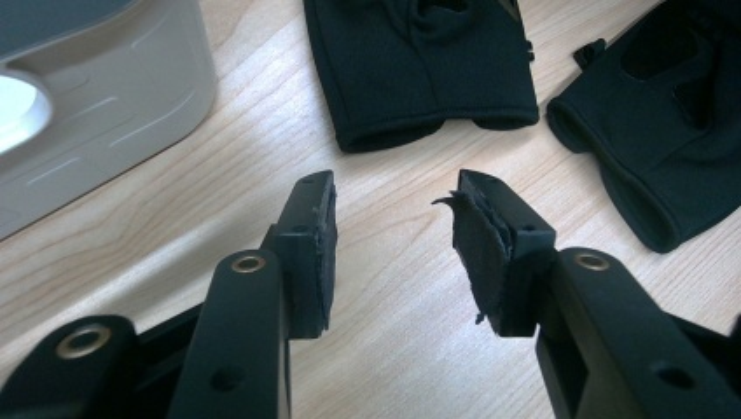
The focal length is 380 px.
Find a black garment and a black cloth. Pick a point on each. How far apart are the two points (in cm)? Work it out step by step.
Black garment: pixel (423, 60), depth: about 15.8 cm
Black cloth: pixel (647, 110), depth: about 17.4 cm
Difference across the image: about 10.8 cm
Depth difference = 17.4 - 15.8 = 1.6 cm
Straight-line distance = sqrt(difference across the image^2 + depth difference^2) = sqrt(10.8^2 + 1.6^2) = 10.9 cm
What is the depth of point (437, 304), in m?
0.150
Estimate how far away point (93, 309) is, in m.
0.130
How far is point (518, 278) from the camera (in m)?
0.079
